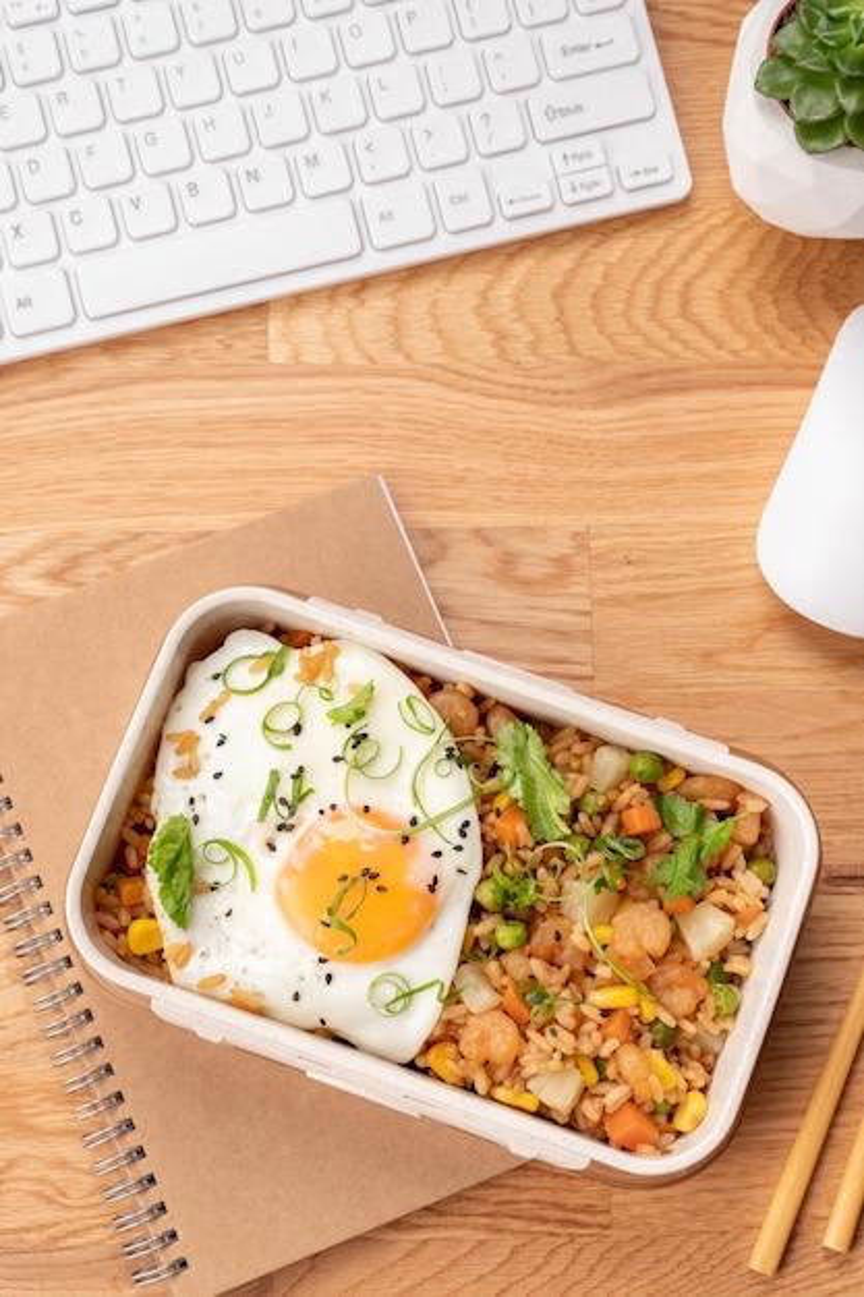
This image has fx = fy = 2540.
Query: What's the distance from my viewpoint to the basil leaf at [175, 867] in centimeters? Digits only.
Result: 72
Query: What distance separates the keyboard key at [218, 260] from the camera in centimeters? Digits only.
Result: 76
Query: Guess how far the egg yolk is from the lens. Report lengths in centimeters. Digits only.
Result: 73
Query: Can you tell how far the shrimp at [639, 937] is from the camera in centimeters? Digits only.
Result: 73
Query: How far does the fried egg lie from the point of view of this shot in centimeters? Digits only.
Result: 73
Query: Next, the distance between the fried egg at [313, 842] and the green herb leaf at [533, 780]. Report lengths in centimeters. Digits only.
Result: 7
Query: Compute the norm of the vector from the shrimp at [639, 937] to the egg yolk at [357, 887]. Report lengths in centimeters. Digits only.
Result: 8
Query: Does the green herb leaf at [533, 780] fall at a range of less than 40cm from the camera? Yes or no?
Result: No.
